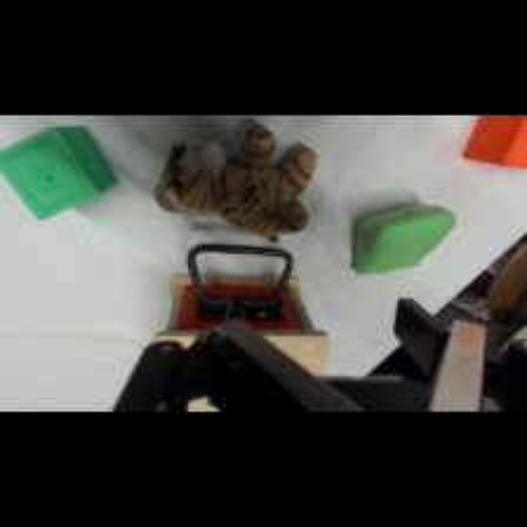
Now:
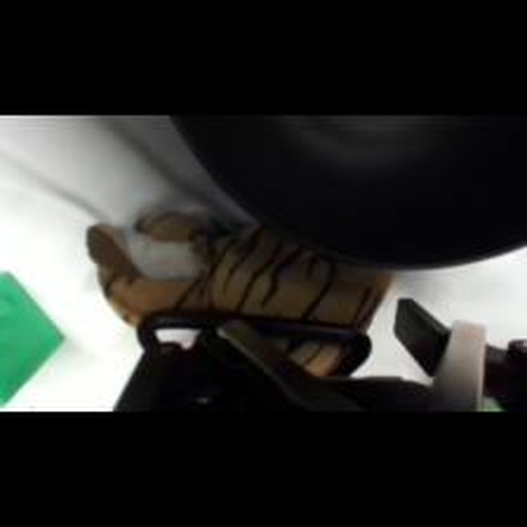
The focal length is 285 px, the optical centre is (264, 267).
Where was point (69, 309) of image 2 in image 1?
[122, 157]
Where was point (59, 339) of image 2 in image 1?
[115, 180]
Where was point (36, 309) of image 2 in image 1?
[100, 155]
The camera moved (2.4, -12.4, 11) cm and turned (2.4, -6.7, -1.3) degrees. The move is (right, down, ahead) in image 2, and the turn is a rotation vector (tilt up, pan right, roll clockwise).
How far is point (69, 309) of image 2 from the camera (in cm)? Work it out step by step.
Same point in image 1: (122, 157)
Lens distortion: small
Without the rotation = (122, 157) rotated by (-2.4, 6.7, 1.3) degrees = (165, 173)
Disparity in y = 173 - 309 = -136 px
Pixels from centre = 173 - 267 = -94 px
Depth = (focal length * move down - pixels from centre * move ahead) / disparity = (285 * (-12.4) - (-94) * 11) / (-136) = (-3534 - (-1034)) / (-136) = -2500 / (-136) = 18.4 cm
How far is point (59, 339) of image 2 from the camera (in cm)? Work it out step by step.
Same point in image 1: (115, 180)
Lens distortion: small
Without the rotation = (115, 180) rotated by (-2.4, 6.7, 1.3) degrees = (158, 194)
Disparity in y = 194 - 339 = -145 px
Pixels from centre = 194 - 267 = -73 px
Depth = (focal length * move down - pixels from centre * move ahead) / disparity = (285 * (-12.4) - (-73) * 11) / (-145) = (-3534 - (-803)) / (-145) = -2731 / (-145) = 18.8 cm
